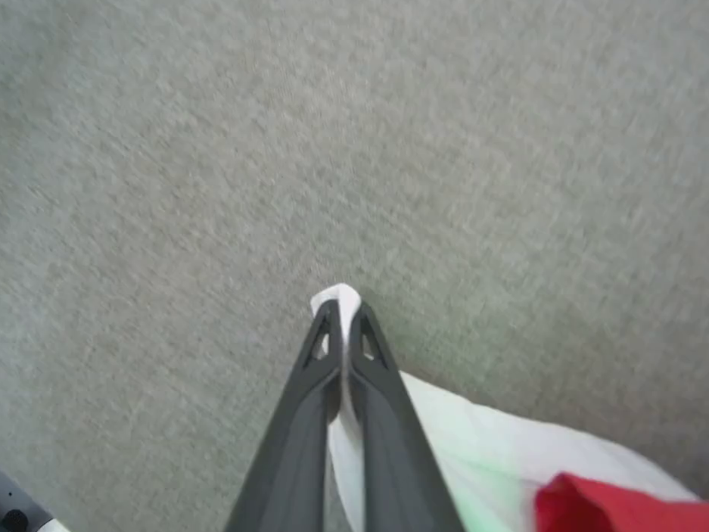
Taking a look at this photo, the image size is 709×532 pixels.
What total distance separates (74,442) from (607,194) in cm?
18.8

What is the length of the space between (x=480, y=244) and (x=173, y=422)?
0.111 meters

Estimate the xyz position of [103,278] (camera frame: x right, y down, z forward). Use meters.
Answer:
(-0.082, 0.004, 0.119)

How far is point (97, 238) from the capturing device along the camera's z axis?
4.71 inches

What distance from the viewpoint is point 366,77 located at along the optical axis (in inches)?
4.62

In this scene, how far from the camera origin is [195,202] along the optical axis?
0.118 meters

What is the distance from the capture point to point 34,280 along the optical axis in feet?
0.399

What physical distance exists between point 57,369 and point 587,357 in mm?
169

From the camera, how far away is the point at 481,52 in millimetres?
118

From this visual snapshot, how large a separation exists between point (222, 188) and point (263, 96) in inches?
1.27

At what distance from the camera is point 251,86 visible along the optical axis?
11.8cm

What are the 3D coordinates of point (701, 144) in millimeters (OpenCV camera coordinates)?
(110, -38, 116)

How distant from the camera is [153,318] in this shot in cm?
11.8

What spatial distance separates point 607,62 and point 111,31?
0.543 feet

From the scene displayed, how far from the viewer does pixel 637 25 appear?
12.2 centimetres

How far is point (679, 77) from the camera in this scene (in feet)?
0.393

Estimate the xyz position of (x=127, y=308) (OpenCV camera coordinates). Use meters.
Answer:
(-0.074, 0.014, 0.119)

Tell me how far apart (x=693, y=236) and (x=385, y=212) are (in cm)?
9.4
